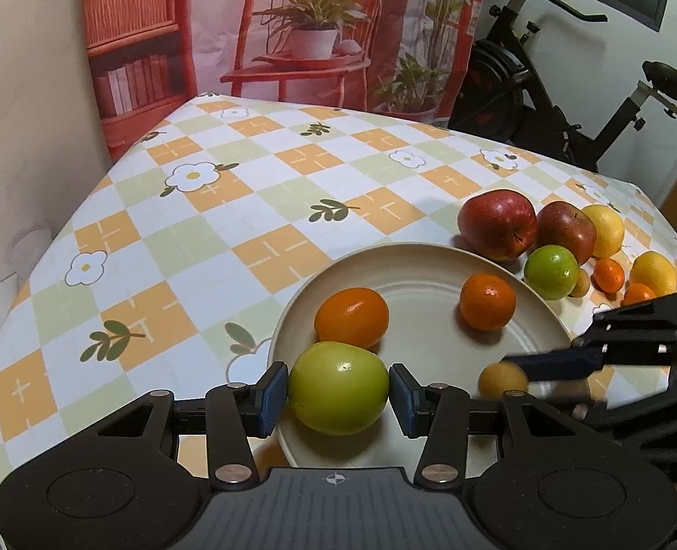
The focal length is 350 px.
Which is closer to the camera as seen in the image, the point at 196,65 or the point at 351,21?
the point at 196,65

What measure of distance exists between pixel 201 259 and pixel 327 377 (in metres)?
0.155

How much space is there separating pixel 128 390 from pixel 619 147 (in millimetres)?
1689

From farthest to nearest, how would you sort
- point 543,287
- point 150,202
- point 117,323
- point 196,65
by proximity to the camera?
point 196,65 > point 150,202 > point 543,287 > point 117,323

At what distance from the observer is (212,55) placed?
61.3 centimetres

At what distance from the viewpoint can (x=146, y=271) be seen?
0.234 meters

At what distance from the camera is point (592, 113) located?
1073mm

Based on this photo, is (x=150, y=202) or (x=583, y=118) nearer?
(x=150, y=202)

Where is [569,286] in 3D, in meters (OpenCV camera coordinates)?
(0.184, 0.007, 0.236)

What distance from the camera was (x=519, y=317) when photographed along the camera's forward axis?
22.9 centimetres

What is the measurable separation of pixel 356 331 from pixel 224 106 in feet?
1.411

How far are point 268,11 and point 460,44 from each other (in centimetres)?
77.7

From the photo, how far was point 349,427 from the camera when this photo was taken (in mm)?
139

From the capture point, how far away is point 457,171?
1.278 feet

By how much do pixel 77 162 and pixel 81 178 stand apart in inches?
2.27

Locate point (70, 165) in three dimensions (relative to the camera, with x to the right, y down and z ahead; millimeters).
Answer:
(-764, -323, 752)

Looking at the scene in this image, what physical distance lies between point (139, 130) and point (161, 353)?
63.1cm

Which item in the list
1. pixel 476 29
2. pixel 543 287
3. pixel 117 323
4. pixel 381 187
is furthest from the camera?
pixel 476 29

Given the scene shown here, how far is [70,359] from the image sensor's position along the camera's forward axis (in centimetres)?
17.6

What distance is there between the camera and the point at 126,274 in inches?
9.04

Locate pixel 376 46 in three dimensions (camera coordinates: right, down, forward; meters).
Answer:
(0.112, -0.667, 0.862)

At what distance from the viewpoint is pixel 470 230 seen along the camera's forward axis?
0.261m

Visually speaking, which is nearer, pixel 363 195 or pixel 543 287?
pixel 543 287
